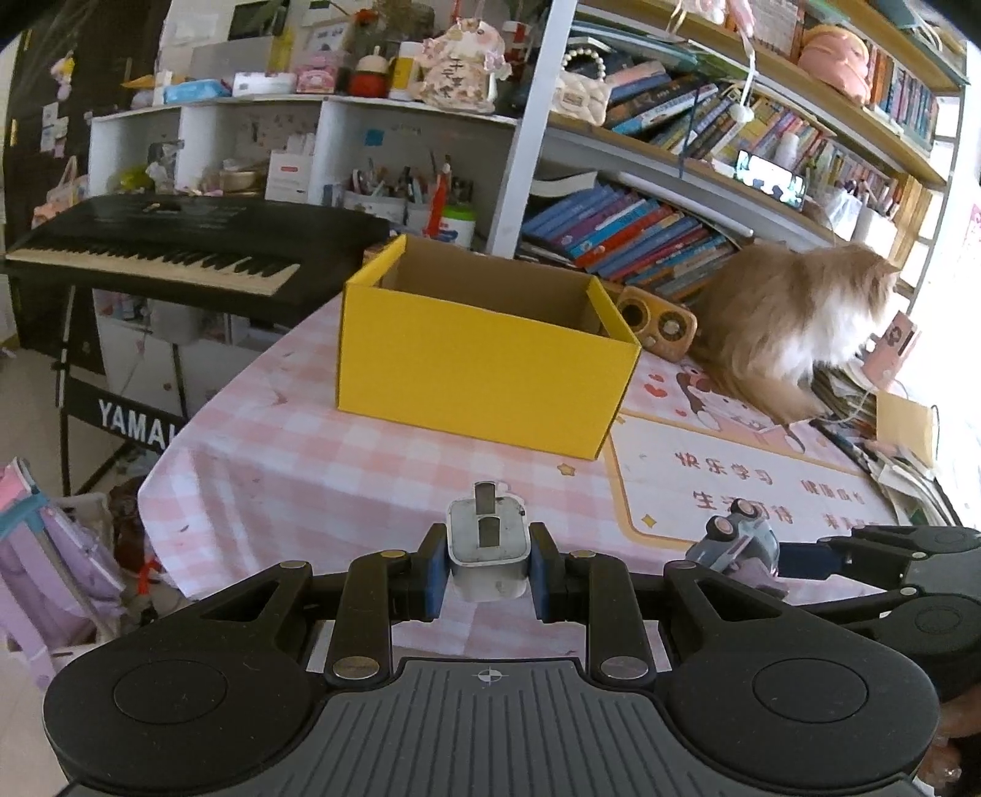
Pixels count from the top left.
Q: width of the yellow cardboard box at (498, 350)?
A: 23.4 cm
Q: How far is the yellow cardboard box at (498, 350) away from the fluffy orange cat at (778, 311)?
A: 54.0 cm
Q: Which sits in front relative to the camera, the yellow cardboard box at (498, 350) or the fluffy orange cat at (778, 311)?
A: the yellow cardboard box
